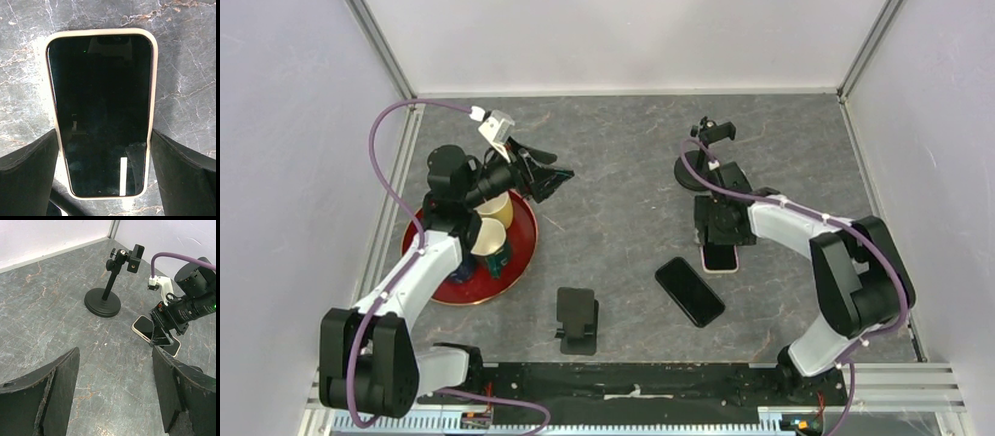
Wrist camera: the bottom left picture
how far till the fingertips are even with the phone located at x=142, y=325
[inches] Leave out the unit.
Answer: 10.4
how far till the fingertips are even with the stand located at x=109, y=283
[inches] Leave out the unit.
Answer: 12.6
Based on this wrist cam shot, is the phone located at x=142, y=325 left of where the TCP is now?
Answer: no
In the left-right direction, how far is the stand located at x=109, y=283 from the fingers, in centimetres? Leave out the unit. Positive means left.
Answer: 2.0
